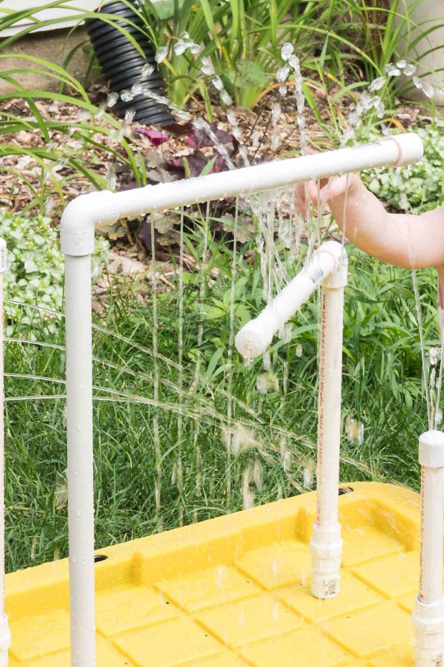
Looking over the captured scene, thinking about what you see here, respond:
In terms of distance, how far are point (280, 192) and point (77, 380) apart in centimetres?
76

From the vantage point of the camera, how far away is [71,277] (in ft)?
8.74

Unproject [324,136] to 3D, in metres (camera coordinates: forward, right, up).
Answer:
(7.70, 0.31, 0.59)

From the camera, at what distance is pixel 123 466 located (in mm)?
5002

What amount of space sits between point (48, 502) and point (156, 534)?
3.36 ft

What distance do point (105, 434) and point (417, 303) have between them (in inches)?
26.8

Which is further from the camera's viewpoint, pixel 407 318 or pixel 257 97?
pixel 257 97

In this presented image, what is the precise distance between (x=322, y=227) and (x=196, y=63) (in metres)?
3.84

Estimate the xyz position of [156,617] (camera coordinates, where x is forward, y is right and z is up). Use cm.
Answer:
(363, -9, -40)

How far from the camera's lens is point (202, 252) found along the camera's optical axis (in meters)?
6.22

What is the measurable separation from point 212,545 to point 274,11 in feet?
14.3

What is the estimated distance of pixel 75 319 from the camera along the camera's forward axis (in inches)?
106

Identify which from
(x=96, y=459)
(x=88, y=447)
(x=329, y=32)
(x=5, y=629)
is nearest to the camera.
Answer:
(x=88, y=447)

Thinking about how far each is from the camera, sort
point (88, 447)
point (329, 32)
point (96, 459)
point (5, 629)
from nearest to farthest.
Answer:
point (88, 447), point (5, 629), point (96, 459), point (329, 32)

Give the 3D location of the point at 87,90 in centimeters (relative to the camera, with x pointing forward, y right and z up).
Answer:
(876, -46, 83)

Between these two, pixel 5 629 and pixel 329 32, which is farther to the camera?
pixel 329 32

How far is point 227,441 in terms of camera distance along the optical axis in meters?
5.12

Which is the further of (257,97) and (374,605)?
(257,97)

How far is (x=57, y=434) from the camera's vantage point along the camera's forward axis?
5111 millimetres

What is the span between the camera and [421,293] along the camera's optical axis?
6081 mm

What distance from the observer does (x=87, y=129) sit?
23.9ft

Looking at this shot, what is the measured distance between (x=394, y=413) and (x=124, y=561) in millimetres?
1608

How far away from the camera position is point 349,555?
392cm
